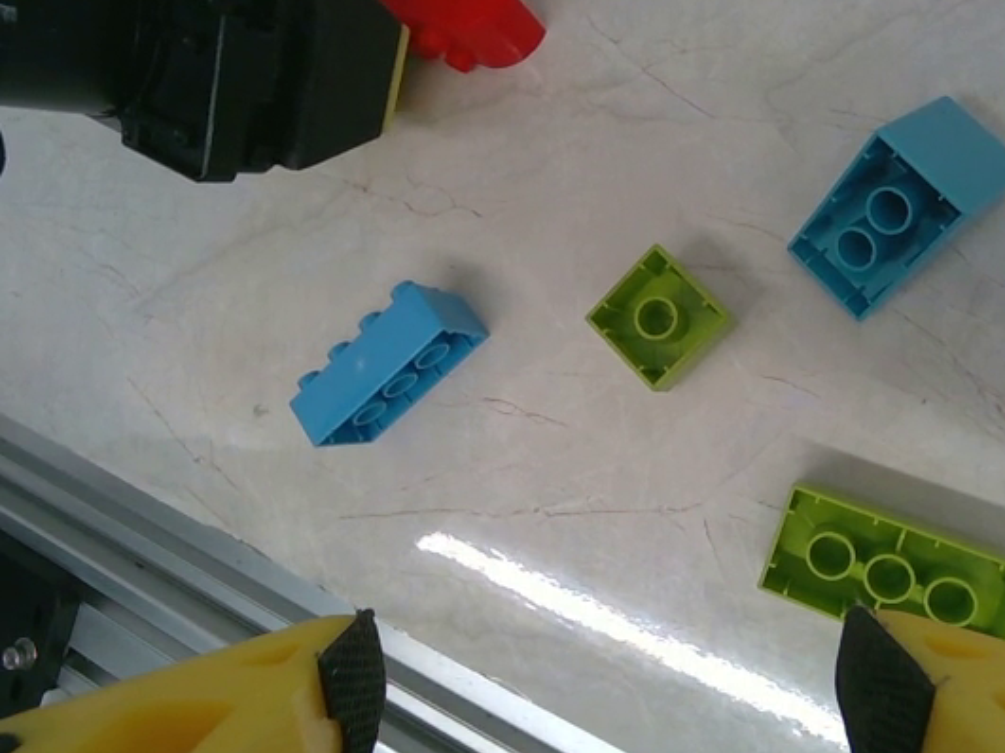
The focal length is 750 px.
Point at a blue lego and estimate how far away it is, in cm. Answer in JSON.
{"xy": [932, 169], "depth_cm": 18.4}
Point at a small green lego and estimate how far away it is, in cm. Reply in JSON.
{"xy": [663, 320], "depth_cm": 23.0}
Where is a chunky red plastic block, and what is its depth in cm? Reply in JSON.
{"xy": [464, 17], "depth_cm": 23.7}
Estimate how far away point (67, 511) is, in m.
0.34
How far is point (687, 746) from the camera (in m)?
0.24
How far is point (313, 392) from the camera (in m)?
0.25
